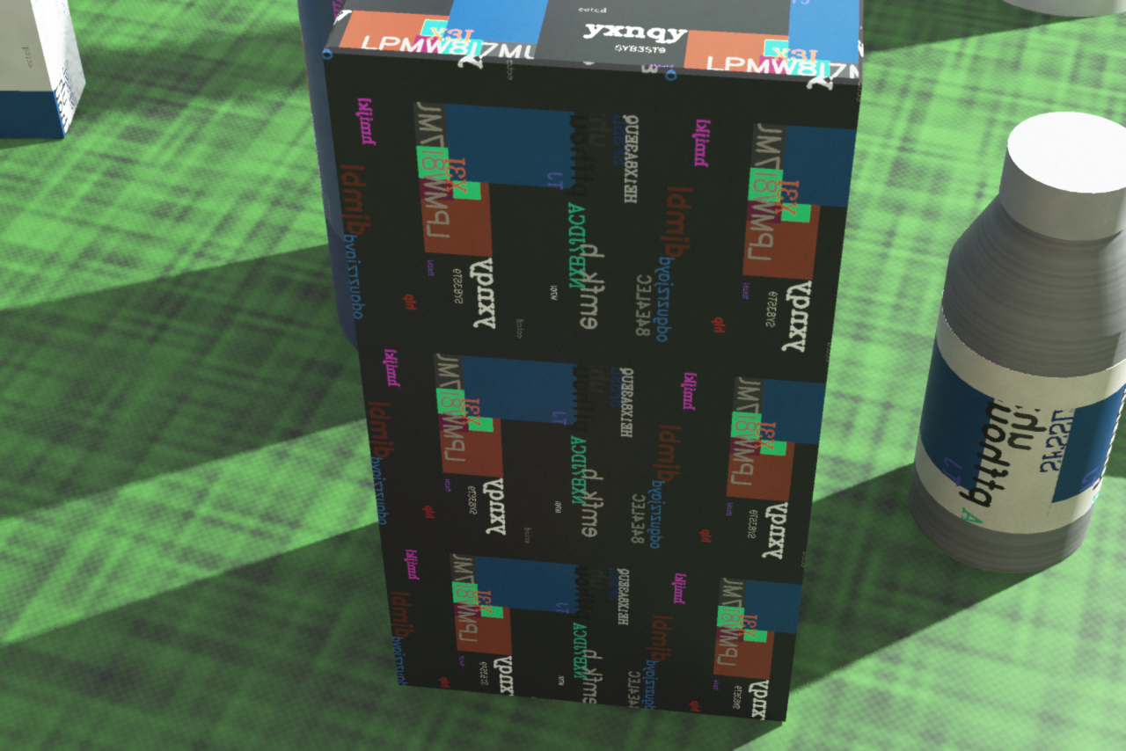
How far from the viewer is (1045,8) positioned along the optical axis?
646 mm

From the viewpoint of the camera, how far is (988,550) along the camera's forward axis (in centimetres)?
45.2

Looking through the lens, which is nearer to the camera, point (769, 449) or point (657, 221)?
point (657, 221)

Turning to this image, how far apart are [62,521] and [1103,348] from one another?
0.264 m

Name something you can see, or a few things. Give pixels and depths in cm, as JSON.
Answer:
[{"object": "box", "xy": [595, 331], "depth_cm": 34.7}]

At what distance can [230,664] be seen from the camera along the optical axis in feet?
1.435

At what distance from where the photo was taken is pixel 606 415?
0.362 m

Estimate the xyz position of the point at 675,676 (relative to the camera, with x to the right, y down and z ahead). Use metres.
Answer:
(0.026, 0.069, 0.416)

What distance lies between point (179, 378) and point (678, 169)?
0.236 m

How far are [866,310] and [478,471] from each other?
0.624 ft

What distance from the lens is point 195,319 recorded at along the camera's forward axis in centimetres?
53.1

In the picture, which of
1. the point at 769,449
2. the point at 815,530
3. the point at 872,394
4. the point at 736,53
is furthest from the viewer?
the point at 872,394

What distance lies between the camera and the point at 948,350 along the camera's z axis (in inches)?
16.77

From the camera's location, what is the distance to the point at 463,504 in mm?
385

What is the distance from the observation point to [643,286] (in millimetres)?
337

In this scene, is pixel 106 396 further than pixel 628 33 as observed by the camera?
Yes

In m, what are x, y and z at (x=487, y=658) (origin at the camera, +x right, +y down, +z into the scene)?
(-0.017, 0.066, 0.420)

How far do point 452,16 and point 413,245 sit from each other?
4.5 cm
